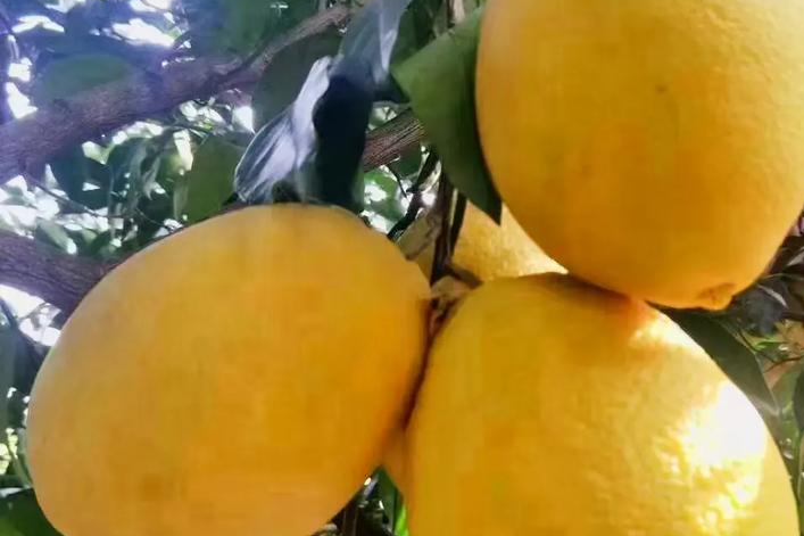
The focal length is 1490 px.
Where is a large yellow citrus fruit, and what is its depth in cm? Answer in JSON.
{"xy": [597, 512], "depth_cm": 26.7}
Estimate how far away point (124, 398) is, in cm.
28.1
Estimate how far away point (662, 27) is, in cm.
26.5
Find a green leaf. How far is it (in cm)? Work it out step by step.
Position in the image: (453, 108)
Edge pixels: (436, 40), (496, 220)
Apparent span = √((496 - 436)² + (220 - 40)²) = 190 px
Physical span ≈ 3.7 cm
Depth = focal length × physical span / apparent span = 1490 × 3.7 / 190 = 29.0 cm
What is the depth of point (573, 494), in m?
0.268
